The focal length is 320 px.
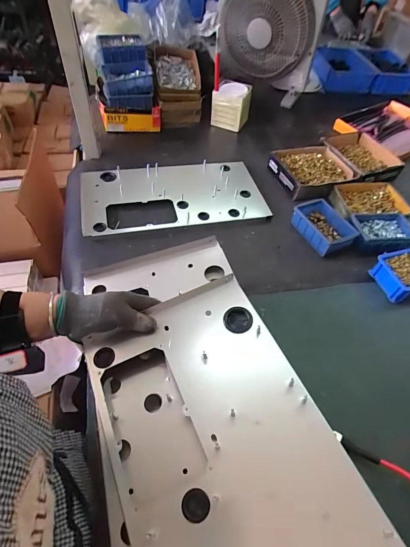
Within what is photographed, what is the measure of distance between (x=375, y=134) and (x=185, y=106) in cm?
69.9

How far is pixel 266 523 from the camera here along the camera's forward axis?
1.097 ft

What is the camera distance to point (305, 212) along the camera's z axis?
0.84 metres

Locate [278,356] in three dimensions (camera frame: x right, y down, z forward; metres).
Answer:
(0.101, 0.115, 0.442)

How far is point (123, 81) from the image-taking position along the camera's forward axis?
0.92 m

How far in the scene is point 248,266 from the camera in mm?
717

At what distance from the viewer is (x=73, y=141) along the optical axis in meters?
0.96

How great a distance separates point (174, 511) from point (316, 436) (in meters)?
0.18

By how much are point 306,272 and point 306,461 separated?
450 mm

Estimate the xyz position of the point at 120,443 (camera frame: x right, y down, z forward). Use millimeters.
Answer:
(-102, 205, 386)

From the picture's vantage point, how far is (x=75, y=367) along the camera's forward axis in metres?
0.73

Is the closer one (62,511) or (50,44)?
(62,511)

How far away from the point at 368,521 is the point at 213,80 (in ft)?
4.38

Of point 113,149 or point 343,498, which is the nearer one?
point 343,498

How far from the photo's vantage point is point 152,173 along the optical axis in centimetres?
91.0

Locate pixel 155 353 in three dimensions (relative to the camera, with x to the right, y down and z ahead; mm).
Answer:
(-70, 114, 457)

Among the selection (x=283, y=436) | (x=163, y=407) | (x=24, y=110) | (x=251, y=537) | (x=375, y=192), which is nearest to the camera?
(x=251, y=537)

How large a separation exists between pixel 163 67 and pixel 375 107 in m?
0.85

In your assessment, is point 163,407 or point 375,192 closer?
point 163,407

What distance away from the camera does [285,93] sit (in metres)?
1.31

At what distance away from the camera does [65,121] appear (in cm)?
151.7

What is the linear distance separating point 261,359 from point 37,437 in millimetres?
278

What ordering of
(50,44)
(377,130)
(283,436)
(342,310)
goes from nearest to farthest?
1. (283,436)
2. (342,310)
3. (377,130)
4. (50,44)
